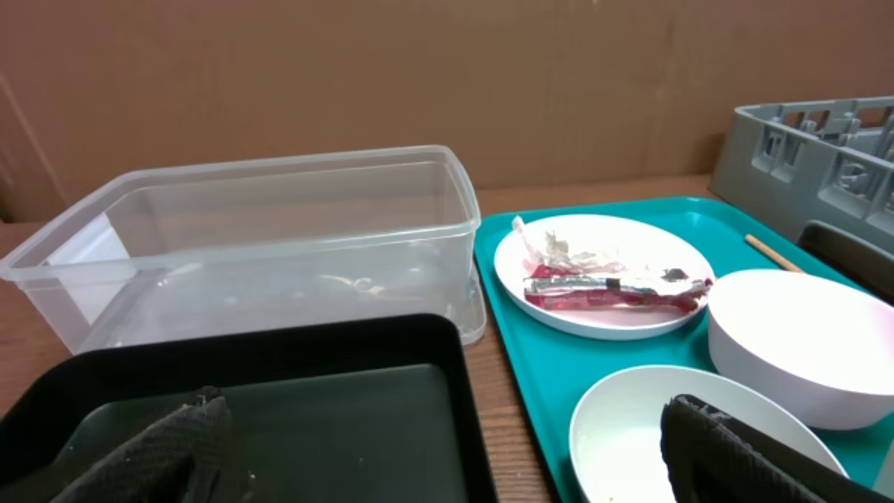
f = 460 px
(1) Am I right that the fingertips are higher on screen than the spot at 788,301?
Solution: no
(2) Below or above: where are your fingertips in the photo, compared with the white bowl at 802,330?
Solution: below
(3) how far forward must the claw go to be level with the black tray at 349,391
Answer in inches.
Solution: 6.7 inches
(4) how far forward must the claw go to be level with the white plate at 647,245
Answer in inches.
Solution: 13.2 inches
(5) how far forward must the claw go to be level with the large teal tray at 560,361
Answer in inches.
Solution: 7.6 inches
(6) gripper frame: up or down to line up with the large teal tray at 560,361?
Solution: down
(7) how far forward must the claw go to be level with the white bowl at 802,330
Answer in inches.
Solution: 7.7 inches
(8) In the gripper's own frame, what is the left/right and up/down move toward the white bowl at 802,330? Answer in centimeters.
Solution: right 25.5 centimeters, down 12.0 centimeters
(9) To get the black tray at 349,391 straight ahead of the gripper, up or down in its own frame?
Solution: down
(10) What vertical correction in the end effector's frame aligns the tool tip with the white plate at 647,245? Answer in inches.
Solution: down 4.7 inches
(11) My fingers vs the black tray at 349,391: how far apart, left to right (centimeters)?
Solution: left 6.8 centimeters
